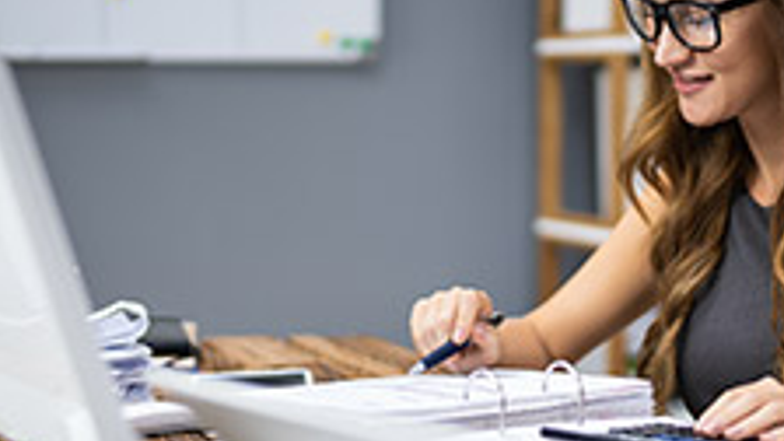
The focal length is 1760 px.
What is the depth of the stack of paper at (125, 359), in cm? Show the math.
Edge pixels: (114, 315), (140, 401)
Actual size ≈ 7.9 cm
Size in the image = √((140 − 114)² + (401 − 315)²) = 90 px
Distance from the camera = focal length × actual size / size in the image = 1760 × 7.9 / 90 = 154.5 cm
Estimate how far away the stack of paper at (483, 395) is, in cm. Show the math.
Edge pixels: (296, 400), (650, 386)
Actual size ≈ 30.1 cm
Size in the image = √((650 − 296)² + (400 − 386)²) = 354 px
Distance from the camera = focal length × actual size / size in the image = 1760 × 30.1 / 354 = 149.6 cm
